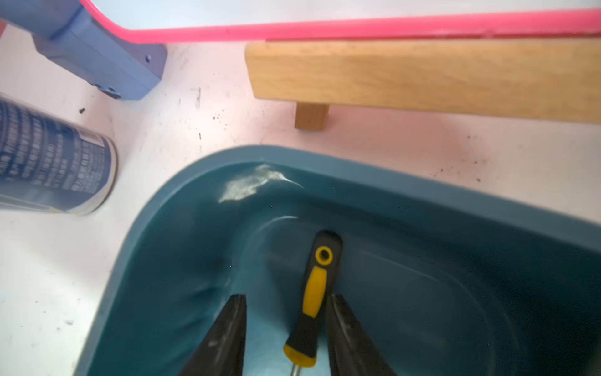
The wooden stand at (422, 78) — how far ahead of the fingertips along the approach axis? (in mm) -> 15 mm.
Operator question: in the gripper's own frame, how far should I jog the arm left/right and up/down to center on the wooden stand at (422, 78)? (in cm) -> Right: 4.2 cm / up: 8.7 cm.
